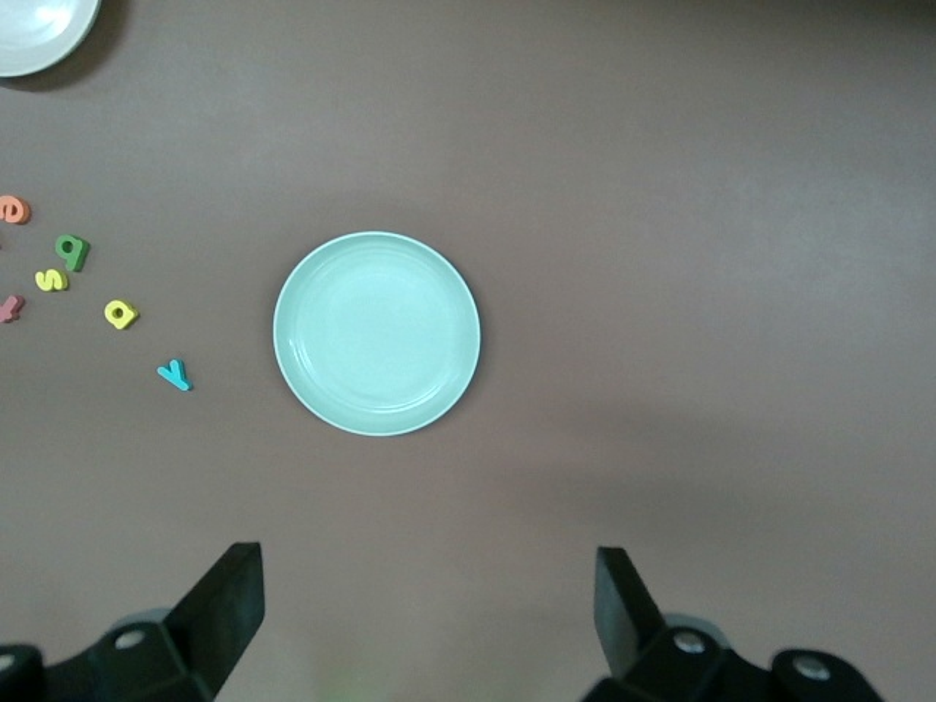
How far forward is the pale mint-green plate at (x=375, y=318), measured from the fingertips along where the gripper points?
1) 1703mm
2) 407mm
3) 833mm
2) 407mm
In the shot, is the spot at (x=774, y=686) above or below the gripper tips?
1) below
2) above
1) below
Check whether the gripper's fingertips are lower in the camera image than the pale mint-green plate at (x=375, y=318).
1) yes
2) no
1) yes
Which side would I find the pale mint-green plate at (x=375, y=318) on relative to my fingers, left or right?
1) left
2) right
1) left
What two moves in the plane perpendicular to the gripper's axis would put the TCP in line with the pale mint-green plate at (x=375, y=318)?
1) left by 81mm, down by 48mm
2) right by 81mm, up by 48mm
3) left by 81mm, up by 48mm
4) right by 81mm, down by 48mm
3) left by 81mm, up by 48mm
